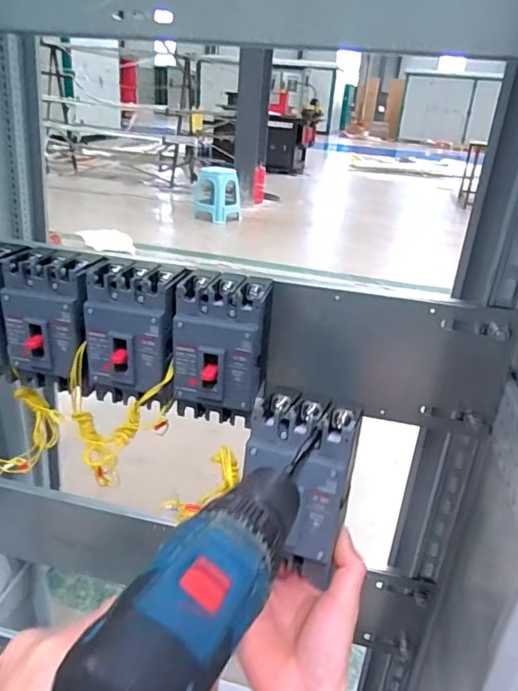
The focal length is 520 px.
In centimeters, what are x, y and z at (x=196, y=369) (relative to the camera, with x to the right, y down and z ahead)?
(-5.6, 2.1, 46.2)

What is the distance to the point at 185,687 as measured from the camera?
0.166m

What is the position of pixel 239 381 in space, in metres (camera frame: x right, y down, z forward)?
(-0.017, 0.032, 0.455)

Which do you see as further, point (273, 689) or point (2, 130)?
point (2, 130)

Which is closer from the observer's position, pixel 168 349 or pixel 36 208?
pixel 168 349

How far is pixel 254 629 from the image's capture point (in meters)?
0.369

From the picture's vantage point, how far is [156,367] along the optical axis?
1.548 ft

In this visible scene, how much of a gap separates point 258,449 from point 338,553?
0.103m

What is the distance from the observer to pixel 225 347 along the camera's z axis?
0.443 m

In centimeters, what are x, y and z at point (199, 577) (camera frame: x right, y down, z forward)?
(-2.2, 8.7, 19.4)

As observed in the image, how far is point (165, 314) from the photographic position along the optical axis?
1.486 ft

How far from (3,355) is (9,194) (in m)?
0.425

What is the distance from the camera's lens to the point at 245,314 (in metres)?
0.440

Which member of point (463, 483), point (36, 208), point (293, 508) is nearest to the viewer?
point (293, 508)

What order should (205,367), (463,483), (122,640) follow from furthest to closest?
(463,483)
(205,367)
(122,640)

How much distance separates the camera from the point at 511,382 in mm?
473

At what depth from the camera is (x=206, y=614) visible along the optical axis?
0.185 metres

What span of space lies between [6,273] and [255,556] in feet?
1.229

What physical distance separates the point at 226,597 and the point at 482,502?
0.410 metres

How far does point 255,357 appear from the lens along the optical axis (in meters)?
0.453

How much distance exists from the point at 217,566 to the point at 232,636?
25mm

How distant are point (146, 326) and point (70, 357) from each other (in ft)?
0.295

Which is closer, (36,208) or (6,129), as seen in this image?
(6,129)
